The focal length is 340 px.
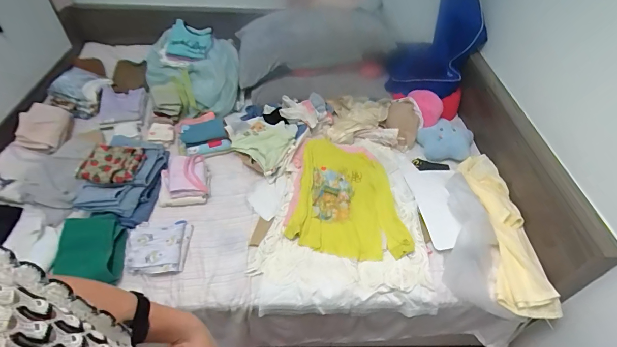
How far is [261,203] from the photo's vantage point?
1205 mm

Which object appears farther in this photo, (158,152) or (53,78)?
(53,78)

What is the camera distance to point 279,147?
127.4 cm

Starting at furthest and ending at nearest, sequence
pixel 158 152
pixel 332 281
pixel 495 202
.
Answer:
pixel 158 152, pixel 495 202, pixel 332 281

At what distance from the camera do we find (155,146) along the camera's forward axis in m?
1.274

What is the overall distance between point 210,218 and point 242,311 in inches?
13.45

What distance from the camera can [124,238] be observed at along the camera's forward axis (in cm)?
106.4

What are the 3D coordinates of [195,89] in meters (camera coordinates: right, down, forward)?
(-0.478, -0.355, 1.442)

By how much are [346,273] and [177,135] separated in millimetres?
857

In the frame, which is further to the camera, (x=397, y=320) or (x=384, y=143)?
(x=384, y=143)

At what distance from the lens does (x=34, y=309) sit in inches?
7.68

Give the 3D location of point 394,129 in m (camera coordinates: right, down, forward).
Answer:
(0.350, -0.179, 1.380)

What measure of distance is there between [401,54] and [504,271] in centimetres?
94.3

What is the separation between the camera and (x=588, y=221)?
0.875 meters

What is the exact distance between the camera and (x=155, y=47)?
1.543 metres

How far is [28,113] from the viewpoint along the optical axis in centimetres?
131.9

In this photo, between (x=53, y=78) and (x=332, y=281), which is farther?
(x=53, y=78)

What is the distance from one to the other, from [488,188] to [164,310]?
44.87 inches

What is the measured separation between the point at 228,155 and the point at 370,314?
78.0 centimetres

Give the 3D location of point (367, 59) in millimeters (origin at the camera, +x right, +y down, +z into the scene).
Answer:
(264, -507, 1516)

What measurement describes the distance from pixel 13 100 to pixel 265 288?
4.356 ft

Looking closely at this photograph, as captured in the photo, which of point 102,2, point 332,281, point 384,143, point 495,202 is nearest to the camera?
point 332,281

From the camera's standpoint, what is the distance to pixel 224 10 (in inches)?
67.24
